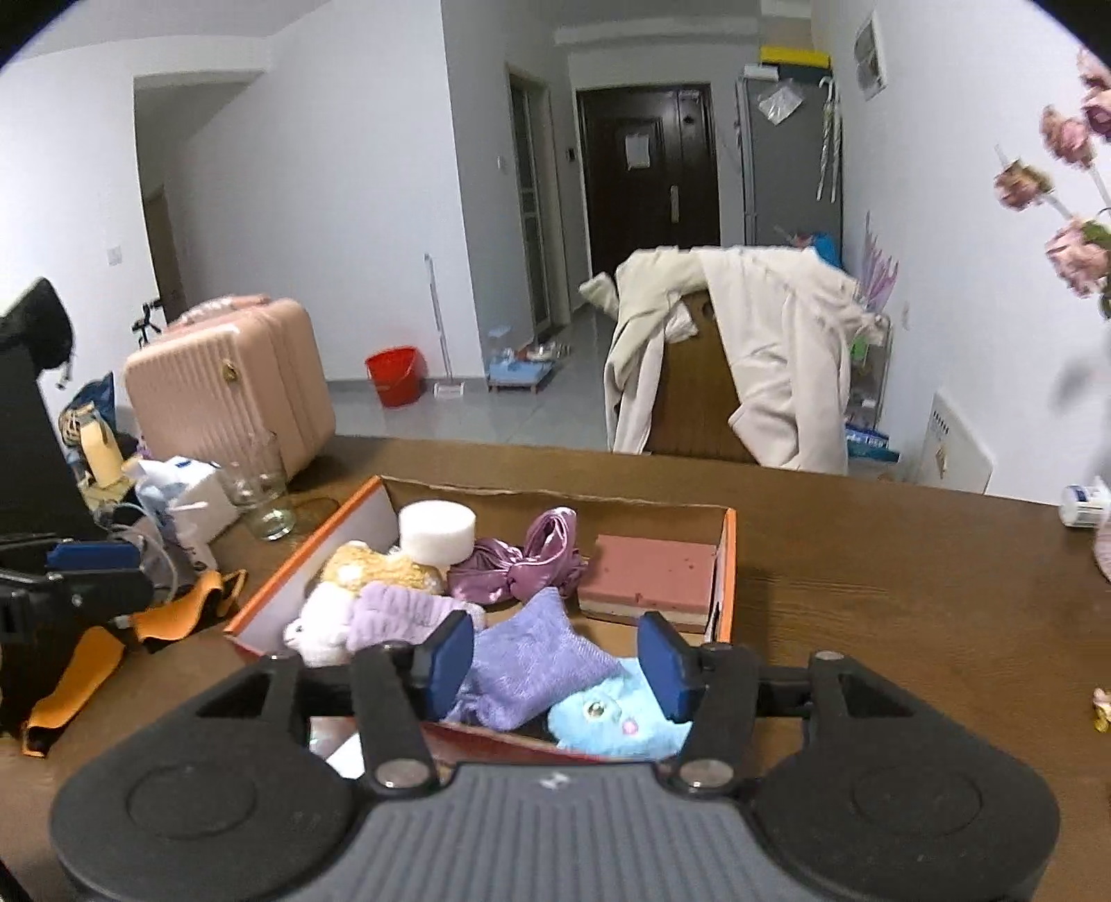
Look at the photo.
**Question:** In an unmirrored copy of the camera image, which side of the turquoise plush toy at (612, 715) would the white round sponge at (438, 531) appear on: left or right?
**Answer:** Left

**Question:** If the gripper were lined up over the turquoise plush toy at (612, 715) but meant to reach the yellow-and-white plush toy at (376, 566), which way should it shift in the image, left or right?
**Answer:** Left

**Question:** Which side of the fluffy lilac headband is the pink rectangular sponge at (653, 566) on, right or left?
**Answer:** Right

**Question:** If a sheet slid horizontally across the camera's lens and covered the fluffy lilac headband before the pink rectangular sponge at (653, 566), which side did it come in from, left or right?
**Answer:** Left

